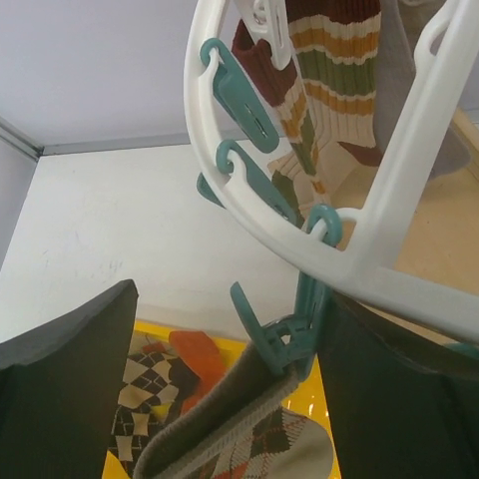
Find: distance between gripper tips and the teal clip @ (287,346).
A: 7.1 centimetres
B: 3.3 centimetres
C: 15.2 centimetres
B
